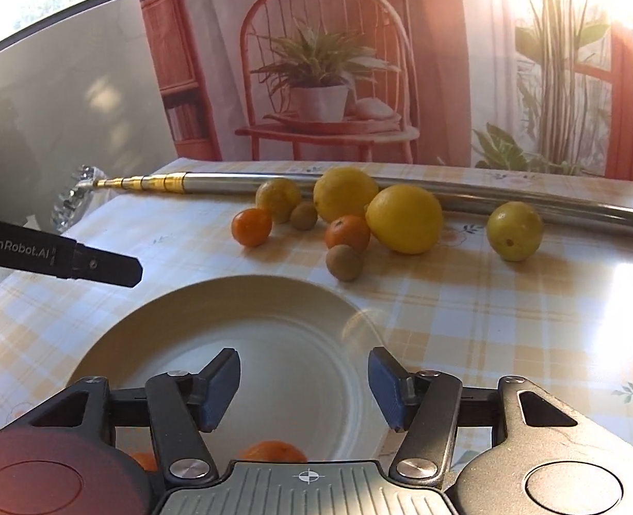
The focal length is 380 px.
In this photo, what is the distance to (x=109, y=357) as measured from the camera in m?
0.230

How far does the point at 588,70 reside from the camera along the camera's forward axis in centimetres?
49.6

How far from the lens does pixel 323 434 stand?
18.6cm

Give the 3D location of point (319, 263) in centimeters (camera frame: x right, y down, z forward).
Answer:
(0.2, 0.5, 32.7)

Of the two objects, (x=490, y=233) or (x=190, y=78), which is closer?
(x=490, y=233)

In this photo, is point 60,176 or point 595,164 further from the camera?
point 60,176

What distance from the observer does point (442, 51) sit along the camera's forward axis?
0.628 metres

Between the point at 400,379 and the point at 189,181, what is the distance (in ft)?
1.517

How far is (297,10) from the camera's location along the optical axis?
0.699 m

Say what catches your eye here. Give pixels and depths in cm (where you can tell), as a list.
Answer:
- mandarin [273, 450]
- cream plate [271, 312]: 26.3 cm

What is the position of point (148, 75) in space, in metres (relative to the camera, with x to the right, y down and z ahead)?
(-0.575, -0.635, 1.142)

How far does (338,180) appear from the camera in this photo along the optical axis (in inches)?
13.63

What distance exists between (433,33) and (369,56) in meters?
0.143

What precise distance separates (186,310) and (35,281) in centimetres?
27.3

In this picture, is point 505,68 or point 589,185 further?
point 505,68

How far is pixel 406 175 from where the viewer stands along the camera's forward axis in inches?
18.18

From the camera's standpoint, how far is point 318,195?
0.352 m

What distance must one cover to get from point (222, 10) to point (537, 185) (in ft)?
2.590
